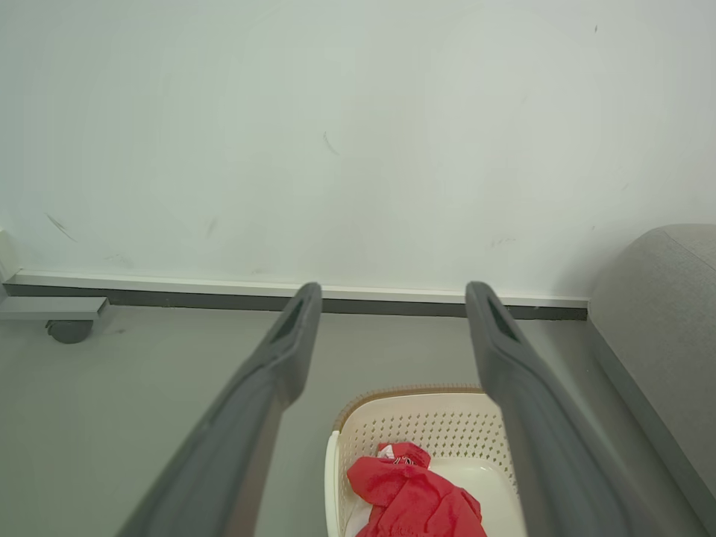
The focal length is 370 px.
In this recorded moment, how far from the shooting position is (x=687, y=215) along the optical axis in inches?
27.46

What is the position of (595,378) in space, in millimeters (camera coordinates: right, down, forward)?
(481, 223, 680)

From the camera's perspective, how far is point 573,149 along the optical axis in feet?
2.034

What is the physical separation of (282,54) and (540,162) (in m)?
0.458

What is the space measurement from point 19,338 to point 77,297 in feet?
0.429

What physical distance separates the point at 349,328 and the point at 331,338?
0.046 meters

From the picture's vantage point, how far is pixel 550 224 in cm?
69.7

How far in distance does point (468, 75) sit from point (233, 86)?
0.352 metres

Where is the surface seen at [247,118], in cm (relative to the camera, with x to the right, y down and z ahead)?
(-16.7, -22.8, 57.5)

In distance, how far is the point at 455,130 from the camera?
597 millimetres

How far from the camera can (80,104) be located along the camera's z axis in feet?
1.808

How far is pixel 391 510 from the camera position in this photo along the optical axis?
43.7cm

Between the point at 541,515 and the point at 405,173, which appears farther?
the point at 405,173

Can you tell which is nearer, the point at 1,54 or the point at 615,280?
the point at 1,54

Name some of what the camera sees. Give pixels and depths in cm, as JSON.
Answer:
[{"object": "crumpled red garment", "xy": [412, 497], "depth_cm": 45.2}]

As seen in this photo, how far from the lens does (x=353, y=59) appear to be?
539mm

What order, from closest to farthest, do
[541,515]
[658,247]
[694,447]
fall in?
[541,515] < [694,447] < [658,247]

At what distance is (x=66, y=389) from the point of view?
22.84 inches
